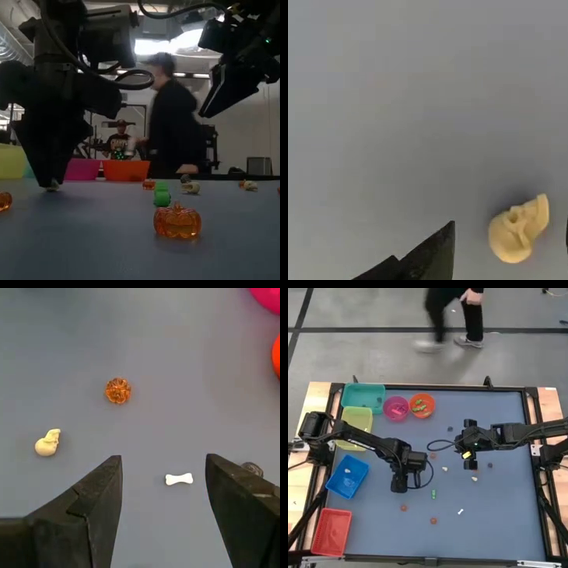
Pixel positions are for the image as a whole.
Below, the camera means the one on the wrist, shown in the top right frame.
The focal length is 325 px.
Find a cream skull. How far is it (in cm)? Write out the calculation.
Pixel: (517, 230)
Endpoints: (490, 247), (549, 217)
Apparent span = sqrt((549 - 490)**2 + (247 - 217)**2) = 66 px
True span ~ 2.1 cm
Distance = focal length * true span / apparent span = 325 * 2.1 / 66 = 10.3 cm
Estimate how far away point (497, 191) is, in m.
0.110
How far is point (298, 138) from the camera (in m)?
0.104
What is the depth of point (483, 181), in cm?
10.9
